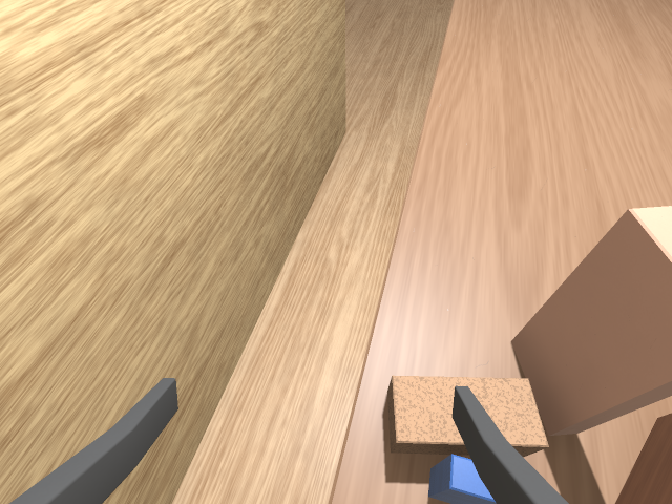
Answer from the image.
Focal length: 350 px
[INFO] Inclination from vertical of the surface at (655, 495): 0°
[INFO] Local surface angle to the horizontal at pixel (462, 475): 0°
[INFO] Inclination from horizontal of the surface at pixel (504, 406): 0°
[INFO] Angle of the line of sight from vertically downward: 38°
